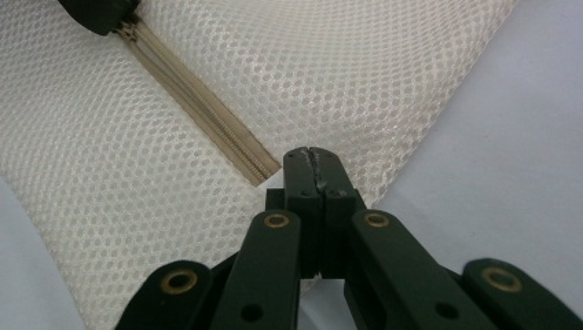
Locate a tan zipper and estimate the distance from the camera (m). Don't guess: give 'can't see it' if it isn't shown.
x=206, y=117, 0.109m
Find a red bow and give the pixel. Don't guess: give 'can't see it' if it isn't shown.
can't see it
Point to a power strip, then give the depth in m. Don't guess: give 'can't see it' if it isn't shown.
can't see it
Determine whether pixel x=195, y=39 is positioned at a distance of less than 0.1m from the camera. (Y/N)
N
